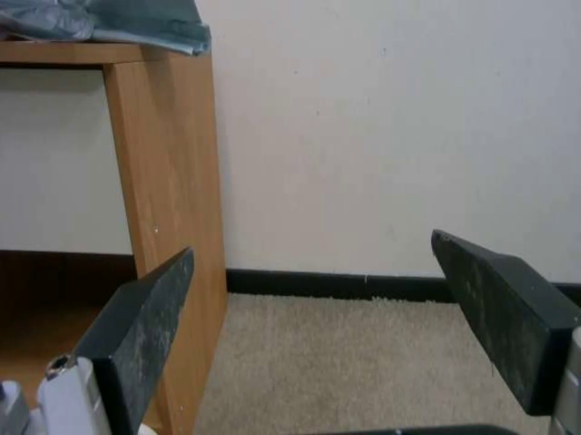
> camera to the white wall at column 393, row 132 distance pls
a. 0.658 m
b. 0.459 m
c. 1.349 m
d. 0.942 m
a
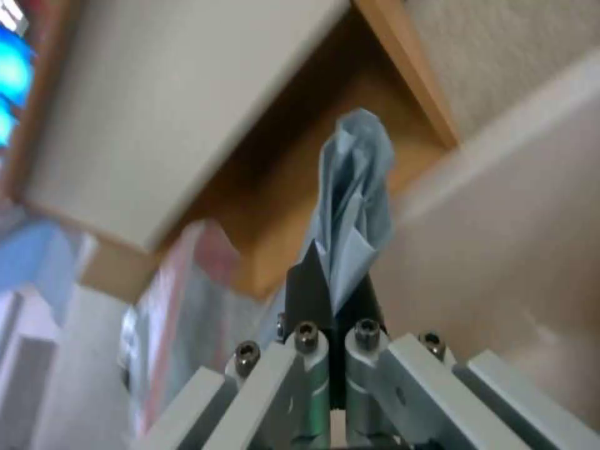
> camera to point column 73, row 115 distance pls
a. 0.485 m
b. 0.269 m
b
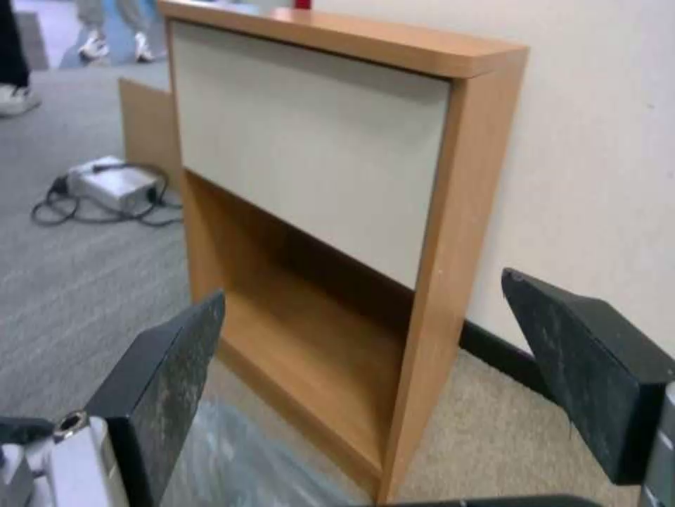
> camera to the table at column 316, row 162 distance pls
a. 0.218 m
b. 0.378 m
b
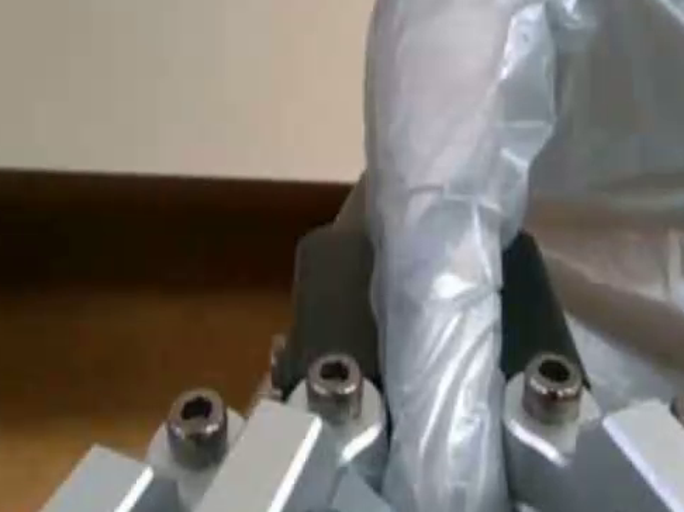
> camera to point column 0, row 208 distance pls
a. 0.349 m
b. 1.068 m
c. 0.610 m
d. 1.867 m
c
